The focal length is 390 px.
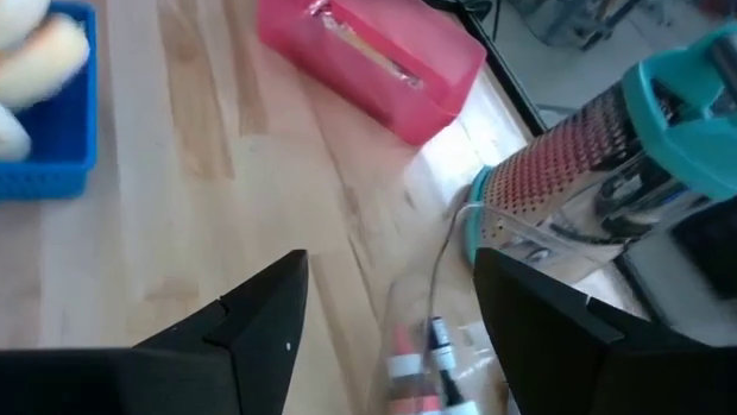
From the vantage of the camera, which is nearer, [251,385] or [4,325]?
[251,385]

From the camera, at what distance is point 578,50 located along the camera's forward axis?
343.5cm

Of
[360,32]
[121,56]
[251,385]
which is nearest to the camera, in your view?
[251,385]

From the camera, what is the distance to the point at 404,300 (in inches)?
13.66

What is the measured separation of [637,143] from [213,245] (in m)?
0.32

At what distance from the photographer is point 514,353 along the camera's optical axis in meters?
0.09

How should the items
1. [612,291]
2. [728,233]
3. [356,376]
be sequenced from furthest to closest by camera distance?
[728,233] → [612,291] → [356,376]

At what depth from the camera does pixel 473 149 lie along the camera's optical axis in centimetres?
50.8

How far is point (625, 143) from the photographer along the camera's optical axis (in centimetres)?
28.2

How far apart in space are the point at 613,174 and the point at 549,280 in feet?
0.82

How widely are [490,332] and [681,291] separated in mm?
2638

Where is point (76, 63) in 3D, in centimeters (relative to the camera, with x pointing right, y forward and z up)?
(-19.9, 25.9, 9.8)

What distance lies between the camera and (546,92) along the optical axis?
272.6cm

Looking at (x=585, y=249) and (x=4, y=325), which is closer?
(x=4, y=325)

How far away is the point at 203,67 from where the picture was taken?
1.273 ft

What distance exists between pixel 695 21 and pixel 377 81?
4353mm

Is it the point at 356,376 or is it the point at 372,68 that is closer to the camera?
the point at 356,376

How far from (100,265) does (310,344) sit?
157mm

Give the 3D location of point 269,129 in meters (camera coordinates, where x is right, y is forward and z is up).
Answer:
(-0.098, 0.383, 0.078)

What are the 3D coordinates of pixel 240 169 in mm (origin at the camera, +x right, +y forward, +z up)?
(-115, 346, 34)

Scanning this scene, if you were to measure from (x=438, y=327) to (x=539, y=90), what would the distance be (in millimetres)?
2766

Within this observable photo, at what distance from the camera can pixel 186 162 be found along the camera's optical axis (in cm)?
32.7

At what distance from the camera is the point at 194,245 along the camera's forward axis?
29.4 centimetres
